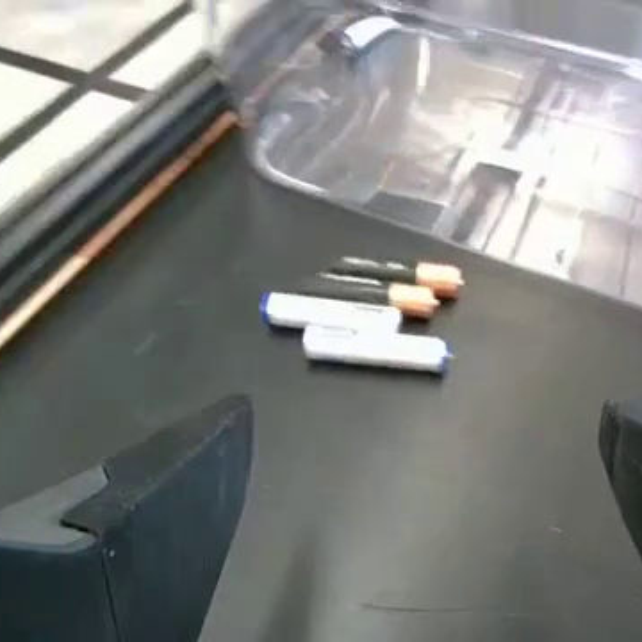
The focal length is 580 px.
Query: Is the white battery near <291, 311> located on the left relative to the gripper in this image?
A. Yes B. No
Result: A. Yes
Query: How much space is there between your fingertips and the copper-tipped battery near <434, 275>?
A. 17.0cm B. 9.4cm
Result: B. 9.4cm
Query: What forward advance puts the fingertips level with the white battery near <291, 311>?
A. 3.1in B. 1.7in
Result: A. 3.1in
